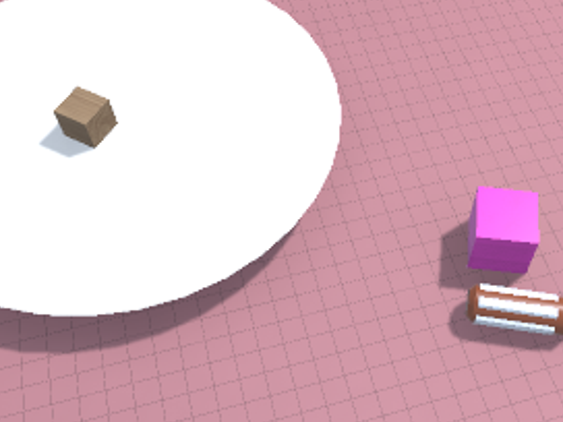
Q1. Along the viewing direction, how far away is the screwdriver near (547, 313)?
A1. 0.372 metres

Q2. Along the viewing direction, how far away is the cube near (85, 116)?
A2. 0.457 metres

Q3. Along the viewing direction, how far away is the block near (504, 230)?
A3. 0.387 metres

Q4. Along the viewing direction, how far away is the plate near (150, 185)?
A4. 0.455 metres

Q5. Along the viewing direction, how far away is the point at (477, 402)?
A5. 0.370 metres

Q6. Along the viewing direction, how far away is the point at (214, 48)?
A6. 0.511 metres

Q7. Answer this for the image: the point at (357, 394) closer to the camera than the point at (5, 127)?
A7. yes

